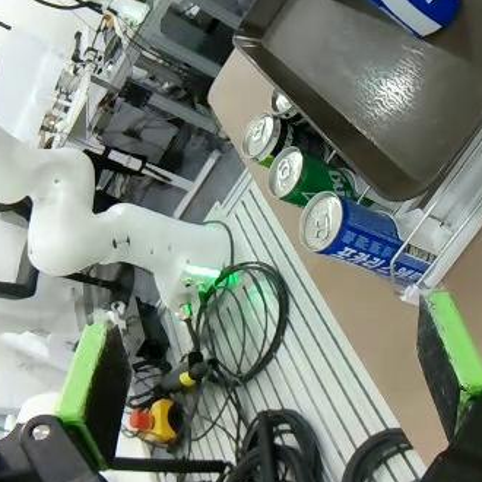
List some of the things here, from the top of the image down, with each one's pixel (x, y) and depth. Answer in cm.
green soda can: [297, 177], 48.2 cm
blue Pocari Sweat can: [332, 225], 42.6 cm

